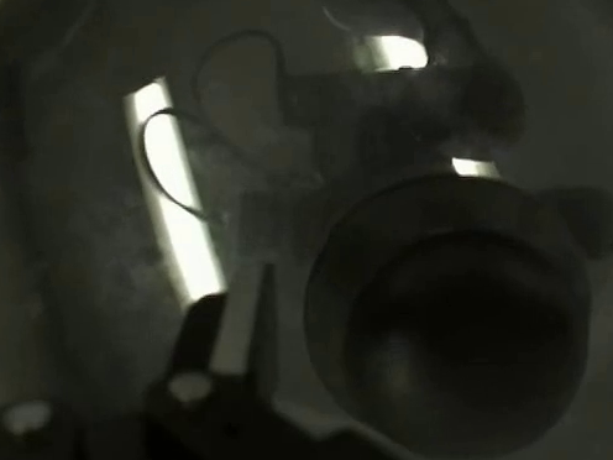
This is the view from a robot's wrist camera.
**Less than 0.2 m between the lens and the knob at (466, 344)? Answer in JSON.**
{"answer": true}

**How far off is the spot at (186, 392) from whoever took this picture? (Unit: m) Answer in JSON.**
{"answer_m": 0.115}

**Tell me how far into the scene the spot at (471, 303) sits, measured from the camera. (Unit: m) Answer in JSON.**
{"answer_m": 0.165}

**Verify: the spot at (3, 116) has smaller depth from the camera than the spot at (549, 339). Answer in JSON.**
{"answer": false}

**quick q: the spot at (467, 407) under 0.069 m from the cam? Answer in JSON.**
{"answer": false}

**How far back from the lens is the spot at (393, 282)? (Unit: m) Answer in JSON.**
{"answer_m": 0.166}

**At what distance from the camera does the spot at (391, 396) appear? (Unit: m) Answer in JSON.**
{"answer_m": 0.171}

